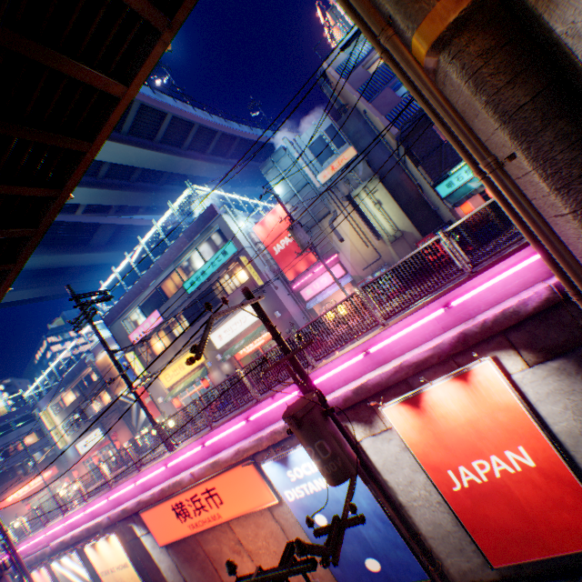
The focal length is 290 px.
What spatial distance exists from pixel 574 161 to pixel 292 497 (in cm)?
978

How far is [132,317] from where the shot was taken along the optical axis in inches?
1054

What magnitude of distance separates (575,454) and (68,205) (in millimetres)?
38501

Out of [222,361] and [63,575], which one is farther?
[222,361]

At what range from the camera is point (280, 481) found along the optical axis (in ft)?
28.1

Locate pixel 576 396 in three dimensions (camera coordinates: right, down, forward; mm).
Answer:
(6092, 2264, 6219)

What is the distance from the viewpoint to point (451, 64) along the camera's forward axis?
4277 millimetres

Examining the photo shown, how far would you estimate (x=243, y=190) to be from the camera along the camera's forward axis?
47.0 meters

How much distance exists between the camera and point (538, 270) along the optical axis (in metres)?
6.36

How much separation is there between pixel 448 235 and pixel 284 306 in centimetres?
1405

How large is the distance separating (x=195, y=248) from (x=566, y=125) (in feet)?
70.8

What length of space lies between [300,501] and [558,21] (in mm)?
10912

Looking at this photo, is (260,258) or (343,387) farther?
(260,258)

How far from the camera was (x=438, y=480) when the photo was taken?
6.88m

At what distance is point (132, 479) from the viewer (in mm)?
12648

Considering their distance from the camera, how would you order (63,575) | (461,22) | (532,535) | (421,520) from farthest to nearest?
(63,575)
(421,520)
(532,535)
(461,22)

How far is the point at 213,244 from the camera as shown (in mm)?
22359

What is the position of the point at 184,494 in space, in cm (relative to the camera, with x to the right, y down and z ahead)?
(-401, 763, 1092)

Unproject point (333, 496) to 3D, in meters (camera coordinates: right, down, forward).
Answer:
(1.16, 5.66, 8.00)

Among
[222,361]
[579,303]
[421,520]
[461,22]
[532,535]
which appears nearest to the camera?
[461,22]

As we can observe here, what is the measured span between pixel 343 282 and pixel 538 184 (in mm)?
16122

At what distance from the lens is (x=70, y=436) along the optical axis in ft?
122

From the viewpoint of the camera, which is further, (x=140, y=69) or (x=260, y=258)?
(x=260, y=258)
